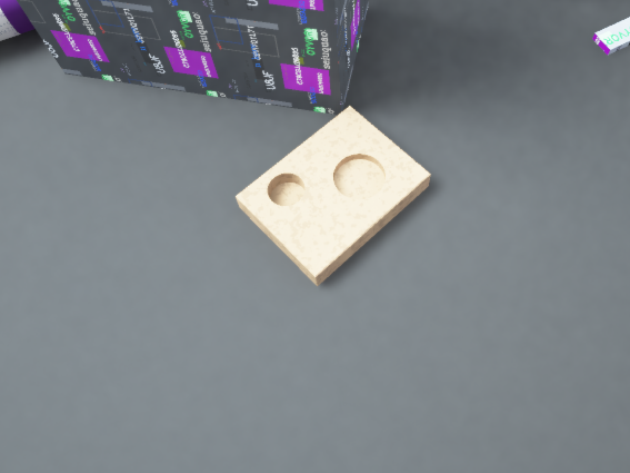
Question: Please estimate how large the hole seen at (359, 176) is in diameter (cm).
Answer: 2.5

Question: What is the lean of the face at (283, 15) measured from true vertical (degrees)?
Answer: 0

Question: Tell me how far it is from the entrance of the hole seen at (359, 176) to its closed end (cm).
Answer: 0.5

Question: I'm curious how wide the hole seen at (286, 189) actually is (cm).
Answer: 1.8

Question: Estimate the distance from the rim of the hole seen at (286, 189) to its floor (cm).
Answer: 0.9

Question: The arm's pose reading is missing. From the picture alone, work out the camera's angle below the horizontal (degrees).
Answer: 66

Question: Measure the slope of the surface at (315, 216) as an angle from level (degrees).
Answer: 0

